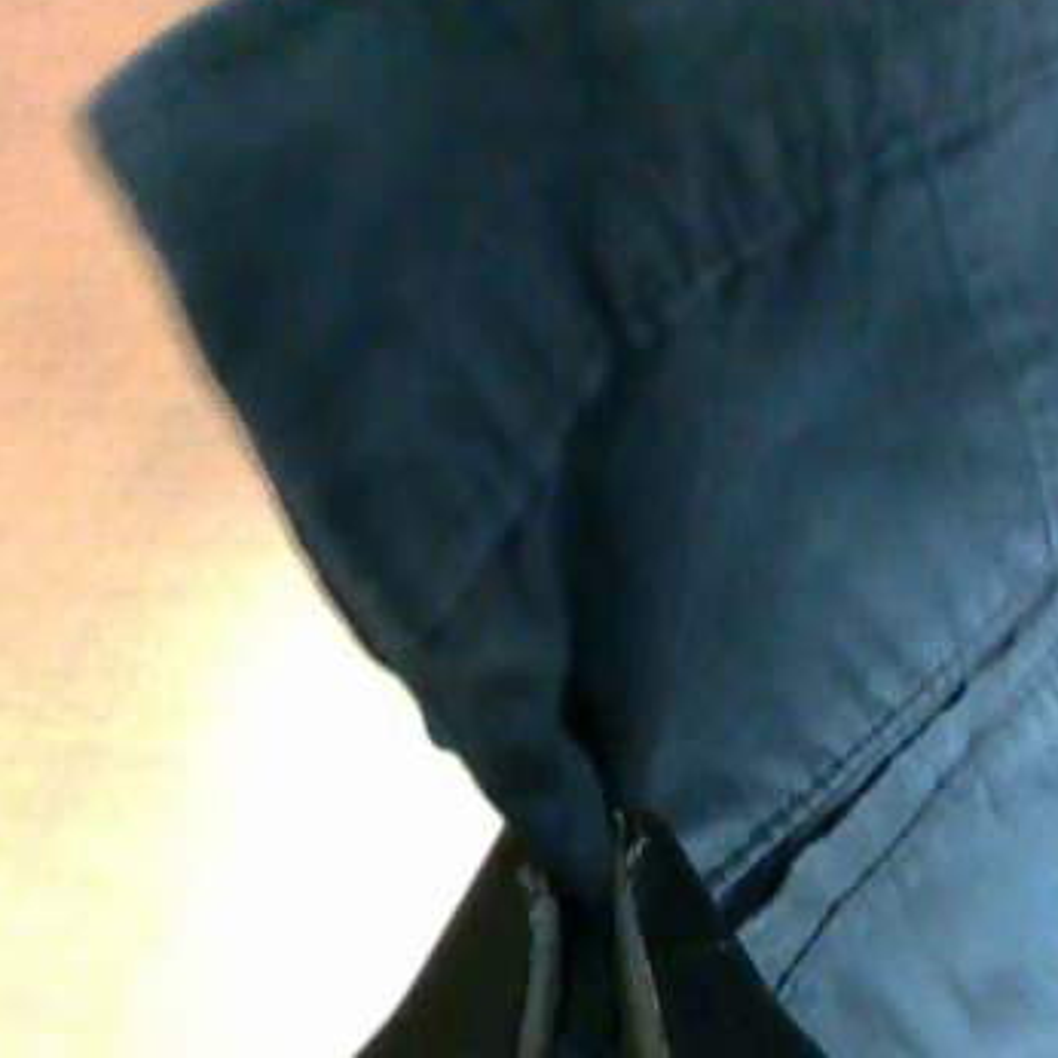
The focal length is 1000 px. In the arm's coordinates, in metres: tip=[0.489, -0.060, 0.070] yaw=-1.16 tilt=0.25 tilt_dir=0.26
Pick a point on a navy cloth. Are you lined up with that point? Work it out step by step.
Navy cloth: pixel (765, 230)
Going straight down, the gripper lands at: (564, 610)
Error right in the image ≈ 0.032 m
Error up in the image ≈ 0.064 m
Image right, in the arm's axes = (cos(yaw), sin(yaw)) = (cos(-1.16), sin(-1.16)) = (0.399, -0.917)
Image up, in the arm's axes = (-sin(yaw), cos(yaw)) = (0.917, 0.399)
Move = error right × image right + error up × image up = 0.032 × (0.399, -0.917) + 0.064 × (0.917, 0.399) = (0.071, -0.004) m
Target = tip + move = (0.489, -0.060) + (0.071, -0.004) = (0.560, -0.064) m
Distance to move = √(0.071² + (-0.004)²) = 0.071 m
Lined up (within 0.02 m)? 0.071 ≥ 0.02, so no
